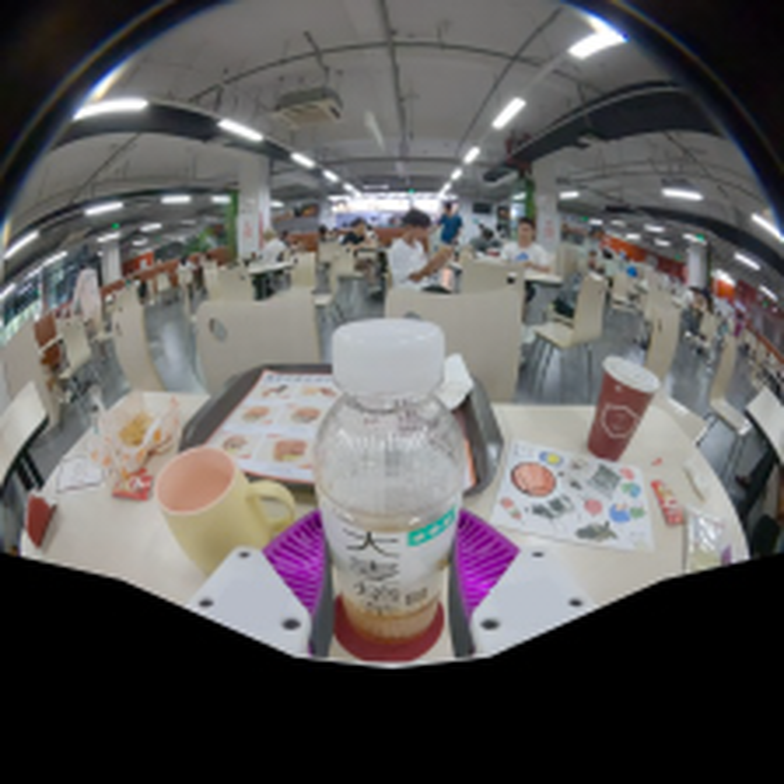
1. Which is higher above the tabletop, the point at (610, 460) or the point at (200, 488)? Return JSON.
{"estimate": "point at (200, 488)"}
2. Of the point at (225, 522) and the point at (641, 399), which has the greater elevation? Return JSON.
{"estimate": "point at (641, 399)"}
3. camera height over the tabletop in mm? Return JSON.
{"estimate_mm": 253}
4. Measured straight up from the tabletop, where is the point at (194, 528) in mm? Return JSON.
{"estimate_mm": 73}
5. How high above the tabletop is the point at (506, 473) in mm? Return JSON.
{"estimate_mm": 0}
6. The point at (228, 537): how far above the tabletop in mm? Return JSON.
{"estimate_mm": 51}
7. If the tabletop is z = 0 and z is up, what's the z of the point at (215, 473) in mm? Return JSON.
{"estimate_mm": 61}
